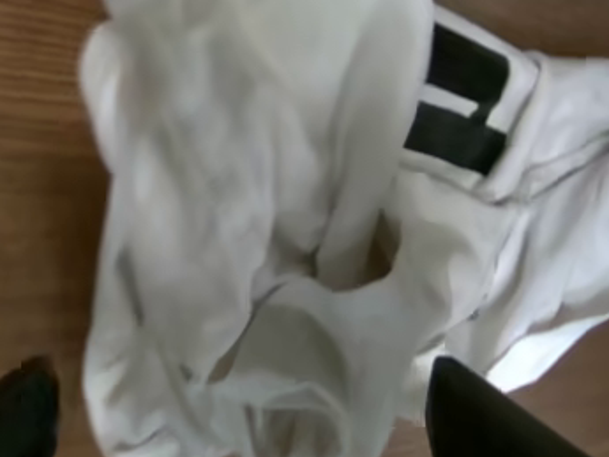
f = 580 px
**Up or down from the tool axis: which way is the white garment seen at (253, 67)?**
Up

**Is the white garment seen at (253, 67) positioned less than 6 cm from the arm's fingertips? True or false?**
False

